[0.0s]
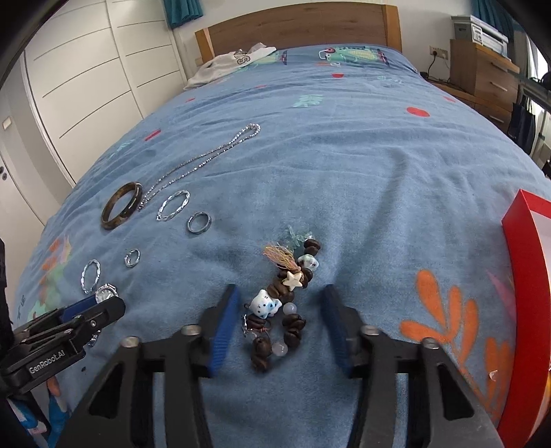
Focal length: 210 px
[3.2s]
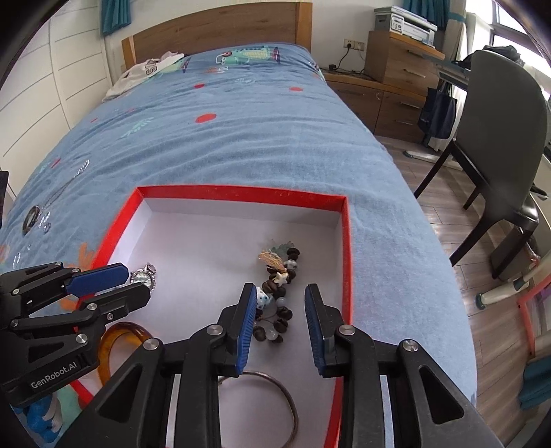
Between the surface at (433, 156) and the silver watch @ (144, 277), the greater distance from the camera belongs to the surface at (433, 156).
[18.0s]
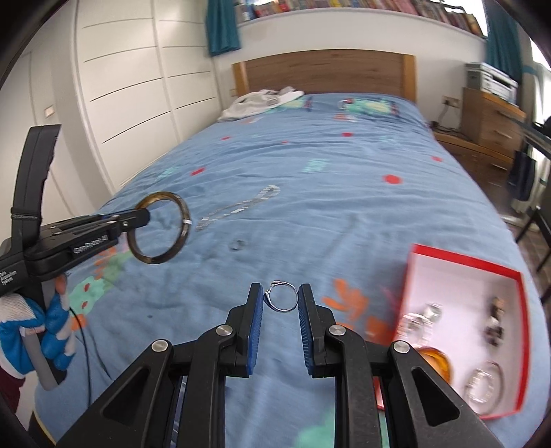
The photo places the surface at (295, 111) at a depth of 1166 millimeters.
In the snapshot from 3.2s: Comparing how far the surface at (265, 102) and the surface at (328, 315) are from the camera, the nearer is the surface at (328, 315).
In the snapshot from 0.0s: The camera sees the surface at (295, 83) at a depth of 444 millimeters.
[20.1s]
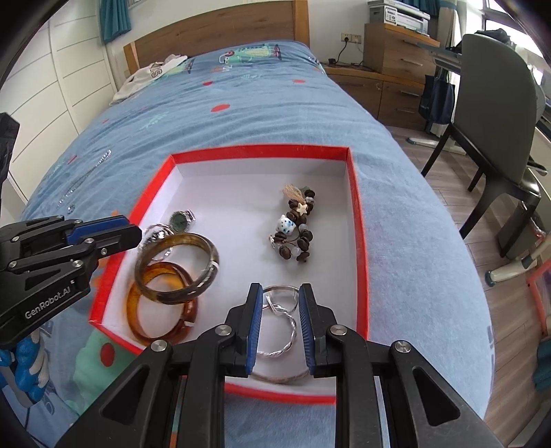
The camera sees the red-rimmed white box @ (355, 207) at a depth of 152 millimeters.
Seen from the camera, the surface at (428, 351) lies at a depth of 108 millimeters.
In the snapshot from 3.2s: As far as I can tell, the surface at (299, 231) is 178 millimeters from the camera.
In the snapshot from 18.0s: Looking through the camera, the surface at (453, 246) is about 258 millimeters away.
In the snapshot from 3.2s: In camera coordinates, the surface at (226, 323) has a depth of 83 millimeters.
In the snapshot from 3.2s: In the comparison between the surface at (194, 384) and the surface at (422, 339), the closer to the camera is the surface at (194, 384).
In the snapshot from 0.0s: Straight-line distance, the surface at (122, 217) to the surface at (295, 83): 494 millimeters.
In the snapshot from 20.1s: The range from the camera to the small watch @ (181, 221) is 190 millimeters.
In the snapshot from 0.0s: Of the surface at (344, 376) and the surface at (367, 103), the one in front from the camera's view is the surface at (344, 376).
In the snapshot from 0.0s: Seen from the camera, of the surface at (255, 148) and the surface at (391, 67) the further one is the surface at (391, 67).
